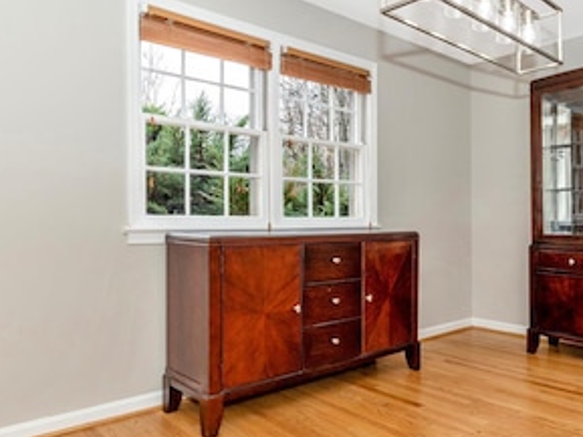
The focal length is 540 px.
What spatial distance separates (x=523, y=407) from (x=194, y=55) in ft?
8.42

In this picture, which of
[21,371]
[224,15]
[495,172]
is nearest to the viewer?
[21,371]

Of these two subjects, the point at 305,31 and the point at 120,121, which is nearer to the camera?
the point at 120,121

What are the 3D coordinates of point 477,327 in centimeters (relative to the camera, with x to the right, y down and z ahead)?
(163, 94, 449)

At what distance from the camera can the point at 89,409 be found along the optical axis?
2.67 metres

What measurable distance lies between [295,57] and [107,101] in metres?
1.21

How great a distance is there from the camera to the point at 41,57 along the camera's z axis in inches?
100

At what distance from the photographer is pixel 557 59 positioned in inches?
89.6

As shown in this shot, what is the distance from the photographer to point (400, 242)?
322 centimetres

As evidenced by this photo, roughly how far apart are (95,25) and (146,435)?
1922mm

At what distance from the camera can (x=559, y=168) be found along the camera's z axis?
3.53m

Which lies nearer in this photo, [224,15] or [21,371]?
[21,371]

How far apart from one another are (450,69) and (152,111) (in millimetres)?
2627

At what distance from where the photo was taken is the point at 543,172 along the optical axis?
11.8 feet

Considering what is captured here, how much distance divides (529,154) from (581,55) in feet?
2.83

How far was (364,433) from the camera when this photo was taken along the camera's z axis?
2.41 meters

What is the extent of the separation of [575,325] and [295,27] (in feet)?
8.68

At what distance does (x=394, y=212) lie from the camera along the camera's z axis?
3.99 meters

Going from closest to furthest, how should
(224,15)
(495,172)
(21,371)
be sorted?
(21,371), (224,15), (495,172)

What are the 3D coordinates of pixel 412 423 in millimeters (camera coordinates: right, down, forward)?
(586, 966, 2488)

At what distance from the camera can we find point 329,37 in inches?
141

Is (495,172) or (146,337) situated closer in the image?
(146,337)

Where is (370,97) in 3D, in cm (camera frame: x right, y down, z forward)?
(60, -88, 383)
